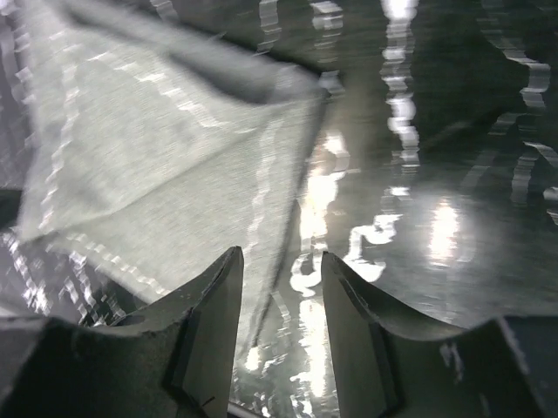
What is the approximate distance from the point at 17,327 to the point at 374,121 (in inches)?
6.99

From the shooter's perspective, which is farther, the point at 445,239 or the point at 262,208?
the point at 262,208

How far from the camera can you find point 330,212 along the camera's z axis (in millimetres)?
217

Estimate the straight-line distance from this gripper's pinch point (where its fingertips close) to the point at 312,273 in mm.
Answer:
99

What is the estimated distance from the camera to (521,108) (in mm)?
151

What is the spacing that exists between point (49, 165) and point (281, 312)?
10.29 inches

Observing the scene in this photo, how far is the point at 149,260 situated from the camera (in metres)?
0.324

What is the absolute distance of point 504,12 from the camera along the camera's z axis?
141 millimetres

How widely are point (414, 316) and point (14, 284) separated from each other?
2.041ft

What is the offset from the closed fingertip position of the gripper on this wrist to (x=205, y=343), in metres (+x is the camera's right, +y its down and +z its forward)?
(-0.016, 0.011, -0.071)

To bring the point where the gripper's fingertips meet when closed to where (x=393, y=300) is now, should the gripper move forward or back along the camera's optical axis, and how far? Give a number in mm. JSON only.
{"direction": "back", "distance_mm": 59}

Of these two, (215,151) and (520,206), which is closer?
(520,206)

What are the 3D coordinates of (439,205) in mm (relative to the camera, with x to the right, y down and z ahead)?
(85, -4, 184)

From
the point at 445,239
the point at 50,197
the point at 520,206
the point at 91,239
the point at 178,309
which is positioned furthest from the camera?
the point at 91,239

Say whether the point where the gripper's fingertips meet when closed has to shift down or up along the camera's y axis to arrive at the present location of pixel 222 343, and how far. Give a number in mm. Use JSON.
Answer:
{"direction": "down", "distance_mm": 19}

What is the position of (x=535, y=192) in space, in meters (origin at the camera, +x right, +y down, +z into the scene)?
(0.121, -0.010, 0.162)

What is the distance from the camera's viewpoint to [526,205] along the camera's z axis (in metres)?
0.166

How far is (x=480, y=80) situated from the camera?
0.505 feet

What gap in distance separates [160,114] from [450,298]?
229 mm

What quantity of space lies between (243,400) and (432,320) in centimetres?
33.3

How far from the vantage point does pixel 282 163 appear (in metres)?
0.218

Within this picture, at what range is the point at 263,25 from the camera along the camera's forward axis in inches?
7.41

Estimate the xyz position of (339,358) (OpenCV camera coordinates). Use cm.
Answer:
(1.6, 4.0, 9.3)

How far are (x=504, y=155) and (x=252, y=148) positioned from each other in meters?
0.141

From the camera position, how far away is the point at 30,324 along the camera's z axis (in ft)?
0.109

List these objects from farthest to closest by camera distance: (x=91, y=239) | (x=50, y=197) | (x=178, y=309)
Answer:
1. (x=91, y=239)
2. (x=50, y=197)
3. (x=178, y=309)

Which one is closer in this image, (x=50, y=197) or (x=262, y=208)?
(x=262, y=208)
